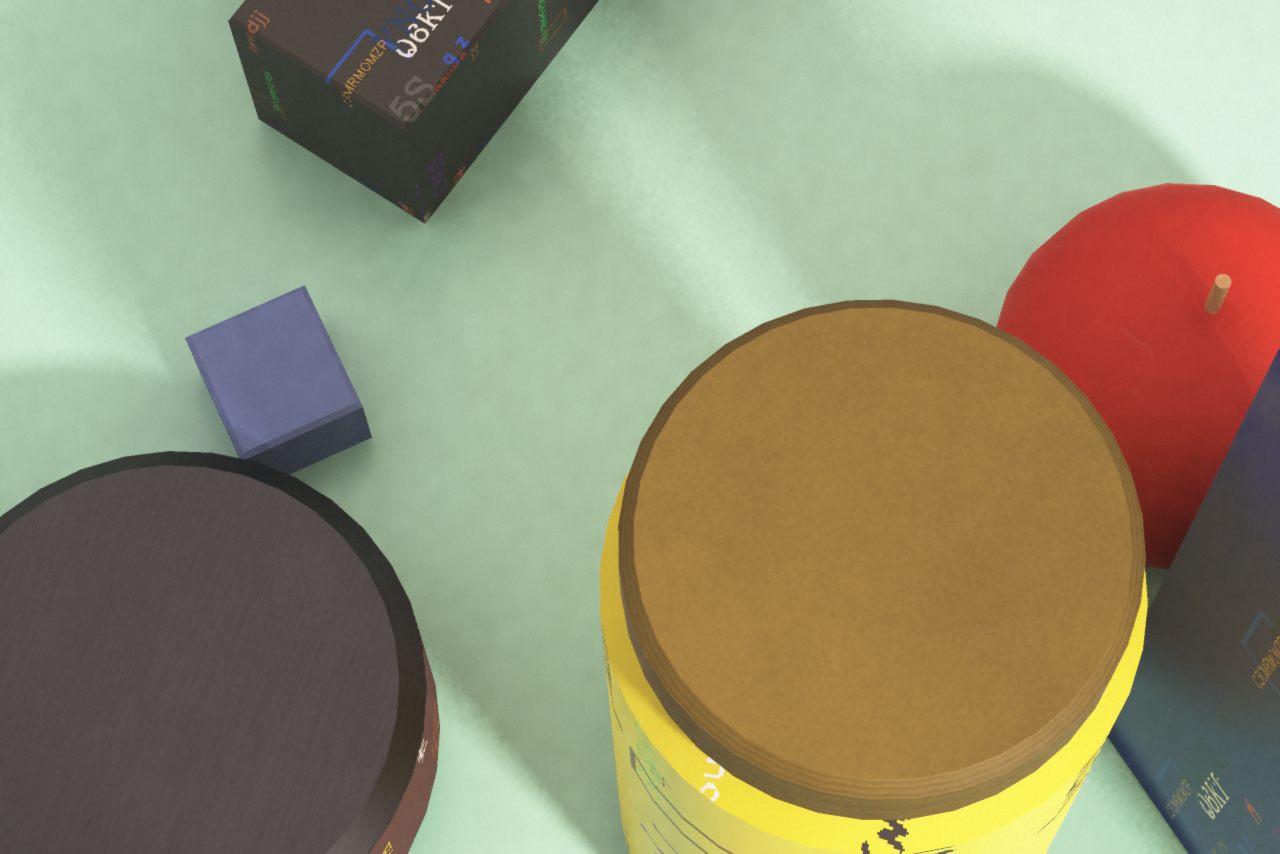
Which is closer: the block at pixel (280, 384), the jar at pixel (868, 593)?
The jar.

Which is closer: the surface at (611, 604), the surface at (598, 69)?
The surface at (611, 604).

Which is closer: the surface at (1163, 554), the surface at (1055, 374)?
The surface at (1055, 374).

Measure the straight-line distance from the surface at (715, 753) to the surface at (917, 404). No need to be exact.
5 cm.

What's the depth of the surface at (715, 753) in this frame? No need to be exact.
36 cm.

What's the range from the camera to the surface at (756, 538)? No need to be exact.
36 cm.

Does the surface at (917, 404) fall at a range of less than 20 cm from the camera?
No.

